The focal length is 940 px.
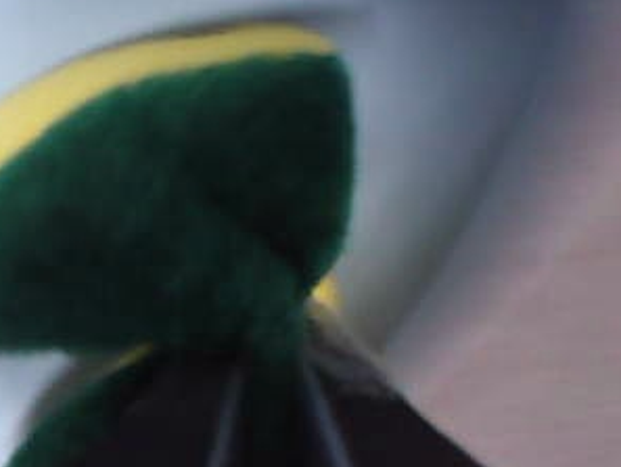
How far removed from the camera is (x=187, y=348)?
0.121 m

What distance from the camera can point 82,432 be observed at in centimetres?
13.5

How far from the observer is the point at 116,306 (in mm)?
149

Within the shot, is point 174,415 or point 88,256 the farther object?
point 88,256

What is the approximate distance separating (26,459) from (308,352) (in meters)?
0.048

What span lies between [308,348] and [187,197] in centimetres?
4.7

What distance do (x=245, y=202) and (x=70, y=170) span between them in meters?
0.032

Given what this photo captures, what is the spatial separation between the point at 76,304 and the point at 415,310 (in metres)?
0.108

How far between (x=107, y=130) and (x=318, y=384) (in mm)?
84

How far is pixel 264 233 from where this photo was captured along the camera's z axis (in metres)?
0.158

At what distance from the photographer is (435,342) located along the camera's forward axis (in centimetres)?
24.7

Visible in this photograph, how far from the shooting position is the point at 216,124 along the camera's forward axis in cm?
17.2

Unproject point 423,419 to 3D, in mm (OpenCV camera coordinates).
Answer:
(11, 19, 98)

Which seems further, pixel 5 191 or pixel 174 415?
pixel 5 191

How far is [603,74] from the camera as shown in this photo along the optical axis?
0.831 feet

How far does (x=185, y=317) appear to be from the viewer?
0.133 metres

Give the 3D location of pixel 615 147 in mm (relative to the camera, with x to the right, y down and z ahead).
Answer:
(82, -23, 258)

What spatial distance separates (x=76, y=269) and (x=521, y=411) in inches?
5.74

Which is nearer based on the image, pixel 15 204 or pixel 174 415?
pixel 174 415

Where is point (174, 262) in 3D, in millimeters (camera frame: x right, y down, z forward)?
(-20, 4, 141)

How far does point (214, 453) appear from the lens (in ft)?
0.299
